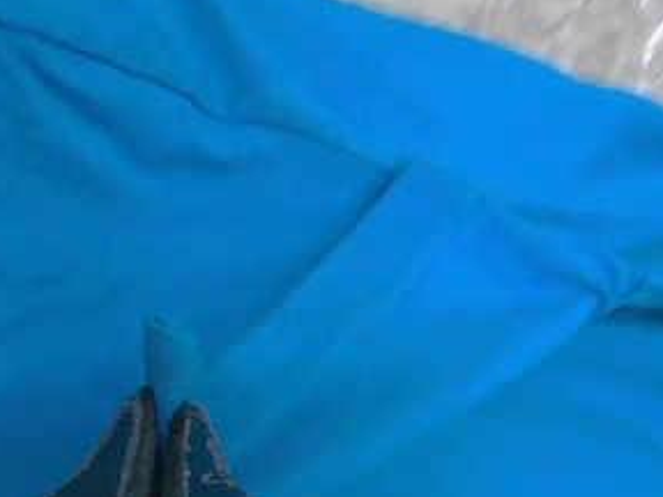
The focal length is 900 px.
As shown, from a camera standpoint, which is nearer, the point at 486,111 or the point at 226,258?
the point at 226,258

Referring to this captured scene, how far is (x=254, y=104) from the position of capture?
25.0 cm

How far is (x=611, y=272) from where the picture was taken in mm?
306

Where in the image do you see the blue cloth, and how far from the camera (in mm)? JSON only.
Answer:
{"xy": [443, 286], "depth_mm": 277}

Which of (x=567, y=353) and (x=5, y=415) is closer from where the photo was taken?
(x=5, y=415)

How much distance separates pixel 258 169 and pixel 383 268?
0.047 m

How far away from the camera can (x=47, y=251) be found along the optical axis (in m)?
0.220

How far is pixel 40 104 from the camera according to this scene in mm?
218

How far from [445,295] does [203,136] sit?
8.8cm

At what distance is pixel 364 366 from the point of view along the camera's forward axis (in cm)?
26.3

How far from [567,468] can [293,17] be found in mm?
172

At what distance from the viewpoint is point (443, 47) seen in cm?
29.6

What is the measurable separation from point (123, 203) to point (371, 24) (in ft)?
0.328

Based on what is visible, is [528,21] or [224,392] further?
[528,21]

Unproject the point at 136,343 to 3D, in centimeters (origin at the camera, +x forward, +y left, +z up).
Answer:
(22.9, 5.1, -2.5)

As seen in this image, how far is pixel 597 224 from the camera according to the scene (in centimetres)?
31.4

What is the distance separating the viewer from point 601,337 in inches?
12.53

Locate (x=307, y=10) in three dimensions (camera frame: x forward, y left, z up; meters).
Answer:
(0.267, 0.008, 0.068)
